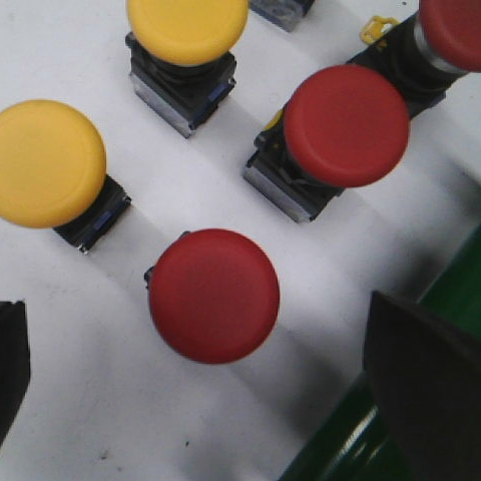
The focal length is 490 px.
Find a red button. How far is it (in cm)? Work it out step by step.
Location: (215, 295)
Edge pixels: (203, 229), (225, 363)
Size in pixels = sqrt((225 - 203)^2 + (363 - 229)^2) = 136 px
Physical size: about 3.8 cm
Depth = focal length * physical size / size in pixels = 490 * 3.8 / 136 = 13.7 cm
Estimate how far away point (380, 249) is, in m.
0.221
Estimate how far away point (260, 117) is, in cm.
22.7
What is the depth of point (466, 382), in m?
0.074
